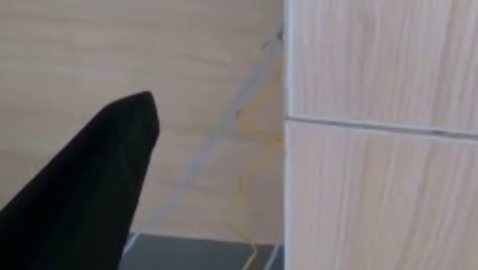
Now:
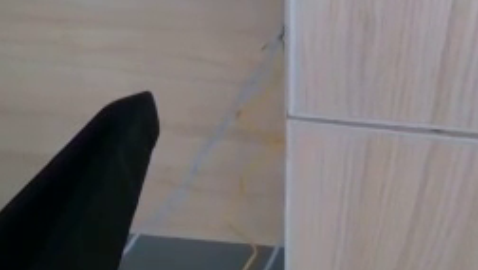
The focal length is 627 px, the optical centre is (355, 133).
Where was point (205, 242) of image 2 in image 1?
[205, 241]
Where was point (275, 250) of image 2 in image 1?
[275, 249]
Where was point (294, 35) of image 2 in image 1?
[292, 36]
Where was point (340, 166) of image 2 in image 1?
[339, 168]
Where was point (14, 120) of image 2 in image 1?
[12, 120]
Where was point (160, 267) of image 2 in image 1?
[159, 266]
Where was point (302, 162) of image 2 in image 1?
[301, 164]
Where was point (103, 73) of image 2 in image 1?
[102, 72]
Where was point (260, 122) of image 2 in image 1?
[260, 121]
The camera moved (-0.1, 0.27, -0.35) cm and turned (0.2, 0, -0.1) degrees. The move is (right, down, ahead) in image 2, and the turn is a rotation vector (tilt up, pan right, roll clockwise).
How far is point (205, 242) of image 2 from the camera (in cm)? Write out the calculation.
Match in image 1: (205, 241)
Lens distortion: small
With the camera's turn undone = (205, 241) rotated by (-0.2, 0, 0.1) degrees = (205, 243)
Shift in y = 243 - 242 = 1 px, too small to triangulate
Depth by eye ~ 126.5 cm
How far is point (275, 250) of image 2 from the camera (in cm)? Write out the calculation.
Match in image 1: (275, 249)
Lens distortion: small
With the camera's turn undone = (275, 249) rotated by (-0.2, 0, 0.1) degrees = (275, 251)
Shift in y = 251 - 250 = 1 px, too small to triangulate
Depth by eye ~ 126.2 cm
